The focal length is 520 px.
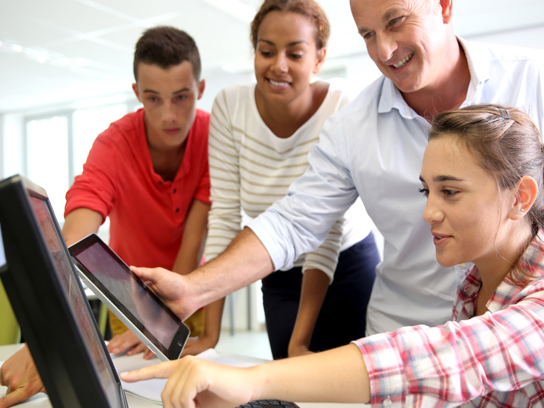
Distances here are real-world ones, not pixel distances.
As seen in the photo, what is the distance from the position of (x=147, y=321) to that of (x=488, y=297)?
0.68m

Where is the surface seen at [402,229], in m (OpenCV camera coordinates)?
(0.34, 0.07, 1.34)

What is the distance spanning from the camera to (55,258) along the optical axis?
1.96ft

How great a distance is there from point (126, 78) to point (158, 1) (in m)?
2.76

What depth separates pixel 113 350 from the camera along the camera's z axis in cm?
141

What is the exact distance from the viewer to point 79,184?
1.69 meters

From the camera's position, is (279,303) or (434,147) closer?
(434,147)

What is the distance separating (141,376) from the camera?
65cm

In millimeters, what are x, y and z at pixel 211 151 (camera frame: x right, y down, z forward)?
(-205, -179, 1779)

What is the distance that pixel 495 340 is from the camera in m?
0.71

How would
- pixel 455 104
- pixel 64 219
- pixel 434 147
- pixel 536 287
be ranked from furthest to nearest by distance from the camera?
pixel 64 219
pixel 455 104
pixel 434 147
pixel 536 287

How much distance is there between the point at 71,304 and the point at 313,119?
3.92 feet

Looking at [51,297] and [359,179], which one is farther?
[359,179]

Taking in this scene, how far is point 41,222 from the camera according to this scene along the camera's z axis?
581 mm

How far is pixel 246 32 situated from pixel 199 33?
1.48ft

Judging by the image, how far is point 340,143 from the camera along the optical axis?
1.39m

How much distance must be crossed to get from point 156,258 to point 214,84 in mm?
5132

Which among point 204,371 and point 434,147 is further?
point 434,147

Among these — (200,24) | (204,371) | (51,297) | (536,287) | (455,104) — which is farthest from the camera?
(200,24)

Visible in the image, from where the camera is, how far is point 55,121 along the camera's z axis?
890cm

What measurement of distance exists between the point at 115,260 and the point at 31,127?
29.5 ft

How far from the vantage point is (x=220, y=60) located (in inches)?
234

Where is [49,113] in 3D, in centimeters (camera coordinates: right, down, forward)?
(-374, -151, 885)
